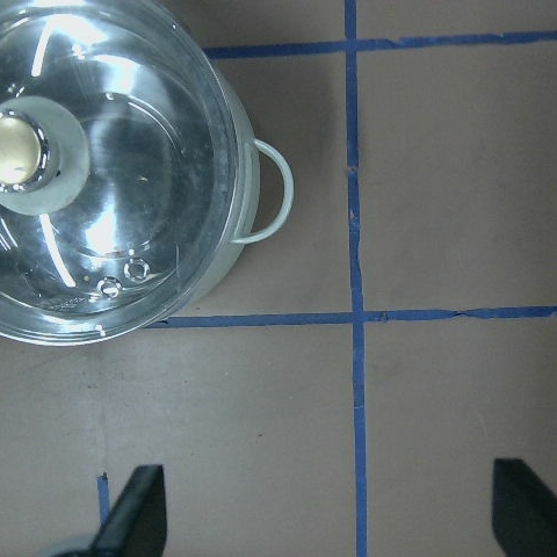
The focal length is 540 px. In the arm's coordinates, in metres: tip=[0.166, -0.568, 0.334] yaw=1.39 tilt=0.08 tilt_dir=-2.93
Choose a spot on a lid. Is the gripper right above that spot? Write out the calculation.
Lid: at (76, 157)
Going straight down, the gripper lands at: (314, 334)
Error right in the image ≈ -0.139 m
Error up in the image ≈ 0.129 m
Image right, in the arm's axes = (cos(yaw), sin(yaw)) = (cos(1.39), sin(1.39)) = (0.180, 0.984)
Image up, in the arm's axes = (-sin(yaw), cos(yaw)) = (-0.984, 0.180)
Move = error right × image right + error up × image up = -0.139 × (0.180, 0.984) + 0.129 × (-0.984, 0.180) = (-0.152, -0.114) m
Goal = tip + move = (0.166, -0.568) + (-0.152, -0.114) = (0.014, -0.682) m
Distance to move = √((-0.152)² + (-0.114)²) = 0.190 m
Lined up (within 0.02 m)? 0.190 ≥ 0.02, so no
